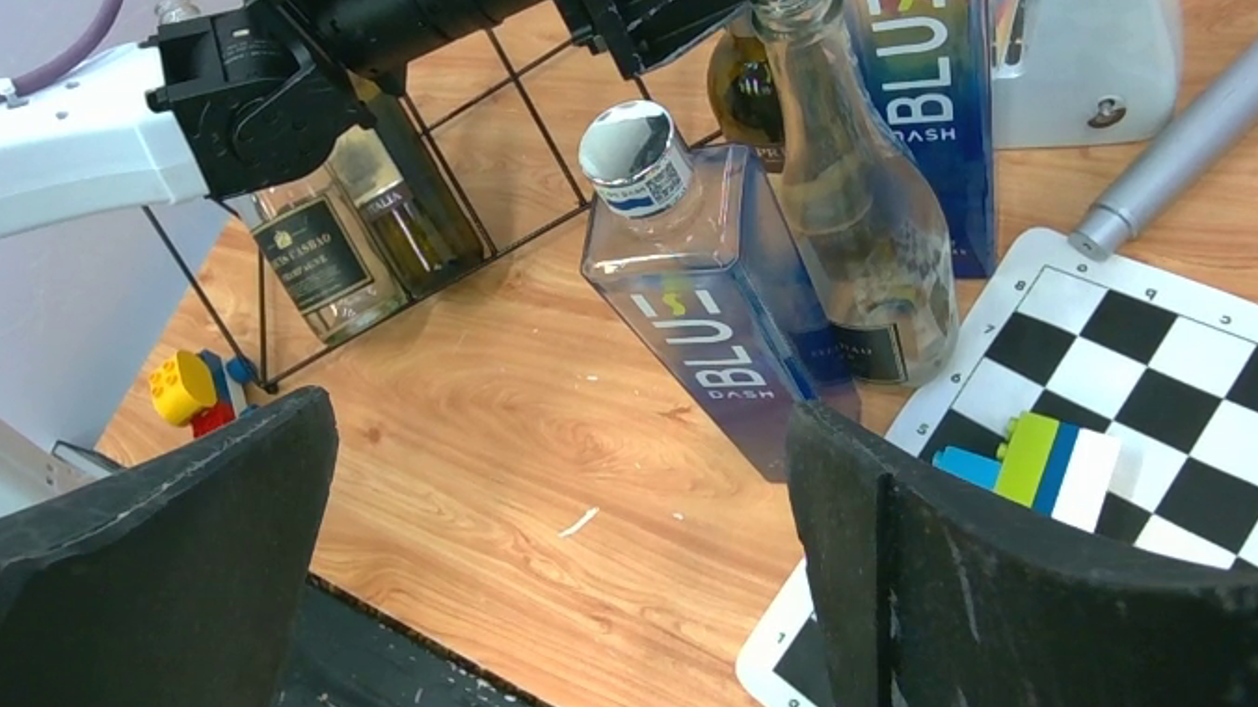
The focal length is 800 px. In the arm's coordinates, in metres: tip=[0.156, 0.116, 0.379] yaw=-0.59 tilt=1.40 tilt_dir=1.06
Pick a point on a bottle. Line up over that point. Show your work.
Bottle: at (696, 272)
Going straight down, the gripper lands at: (849, 633)
Gap right in the picture ≈ 0.000 m
Gap up in the picture ≈ 0.088 m
Picture right, in the arm's axes = (cos(yaw), sin(yaw)) = (cos(-0.59), sin(-0.59)) = (0.831, -0.556)
Picture up, in the arm's axes = (-sin(yaw), cos(yaw)) = (0.556, 0.831)
Move = gap right * picture right + gap up * picture up = 0.000 * (0.831, -0.556) + 0.088 * (0.556, 0.831) = (0.049, 0.073) m
New position = tip + move = (0.156, 0.116) + (0.049, 0.073) = (0.205, 0.189) m
Length of the move = sqrt(0.049^2 + 0.073^2) = 0.088 m
Lined up before moving (within 0.02 m)? 0.088 >= 0.02, so no
